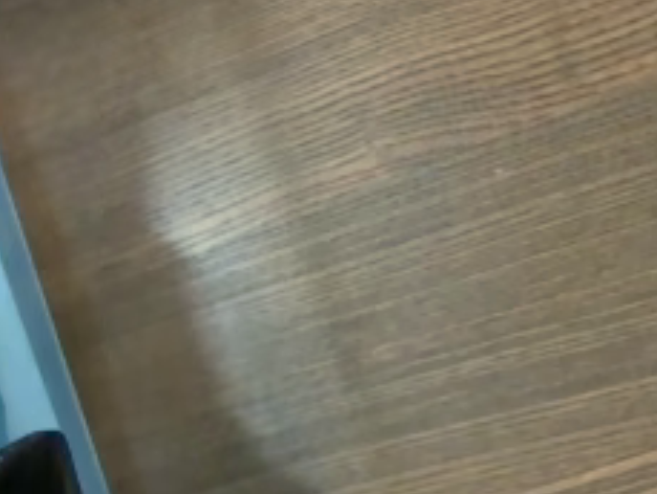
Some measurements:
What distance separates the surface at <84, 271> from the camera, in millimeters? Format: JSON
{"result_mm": 375}

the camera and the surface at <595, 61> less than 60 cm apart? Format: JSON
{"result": true}

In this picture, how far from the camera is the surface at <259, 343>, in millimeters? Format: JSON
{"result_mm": 355}

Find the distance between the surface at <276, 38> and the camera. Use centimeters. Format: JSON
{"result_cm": 33.7}

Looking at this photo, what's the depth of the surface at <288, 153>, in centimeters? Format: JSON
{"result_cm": 34.1}

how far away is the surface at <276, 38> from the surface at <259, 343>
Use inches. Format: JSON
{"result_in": 4.3}

